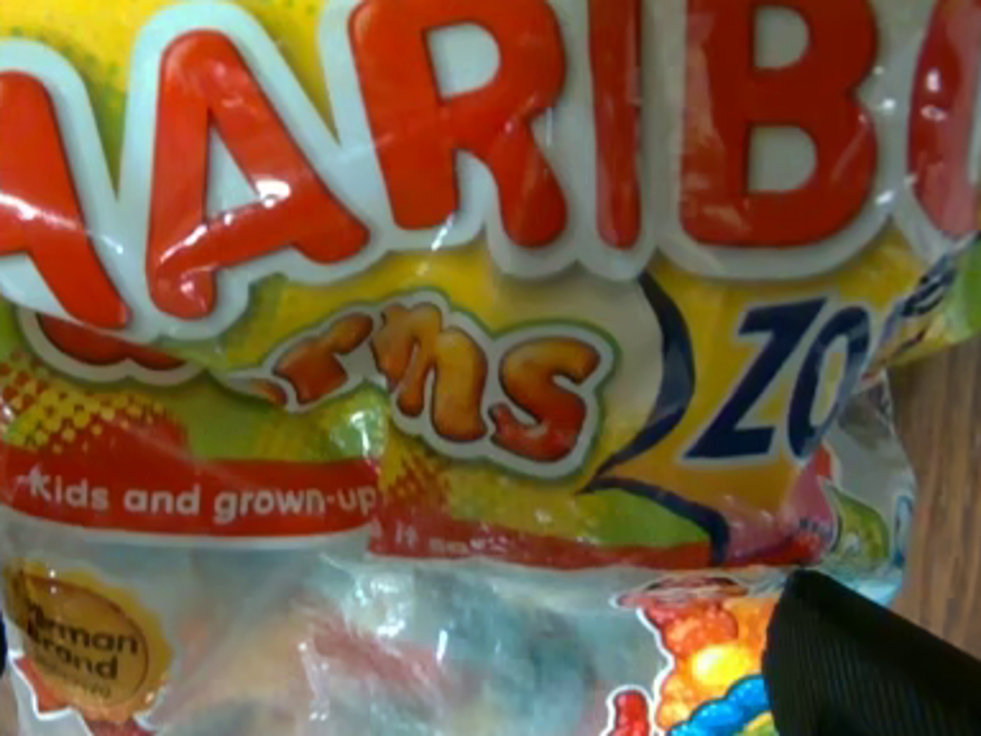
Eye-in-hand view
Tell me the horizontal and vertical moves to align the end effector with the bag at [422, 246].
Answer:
right by 0 cm, up by 5 cm
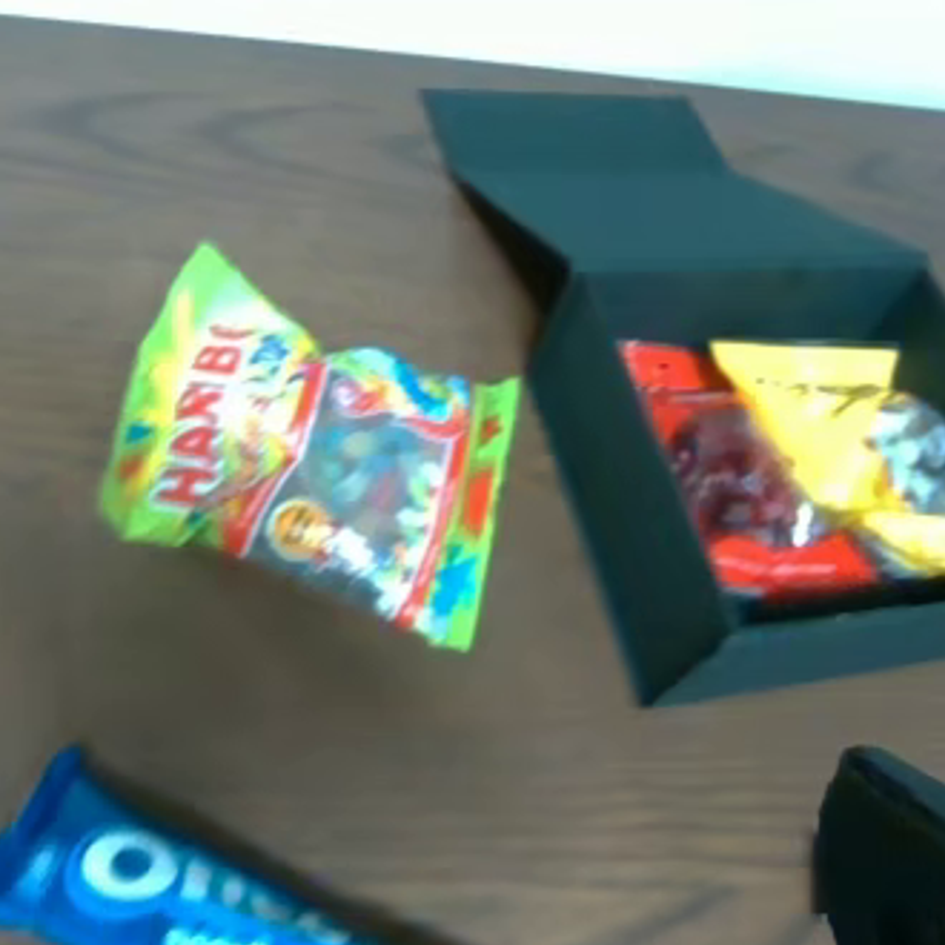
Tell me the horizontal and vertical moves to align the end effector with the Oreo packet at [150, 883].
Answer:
left by 7 cm, down by 17 cm
